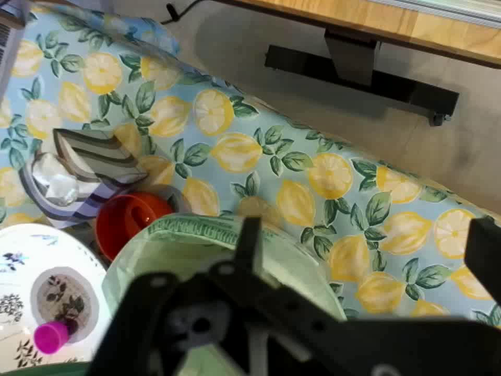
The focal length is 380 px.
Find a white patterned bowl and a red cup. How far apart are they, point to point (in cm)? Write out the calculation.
White patterned bowl: pixel (5, 286), depth ≈ 76.7 cm
Red cup: pixel (120, 219), depth ≈ 69.6 cm
Gap in the image plane ≈ 29.8 cm
Depth gap = 76.7 − 69.6 = 7.1 cm
Total distance = √(gap in the image plane² + depth gap²) = √(29.8² + 7.1²) = 30.6 cm
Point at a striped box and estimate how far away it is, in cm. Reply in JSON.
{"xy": [99, 156], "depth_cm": 61.9}
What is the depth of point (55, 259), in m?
0.75
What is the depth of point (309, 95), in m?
1.52
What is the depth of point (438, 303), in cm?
63.2
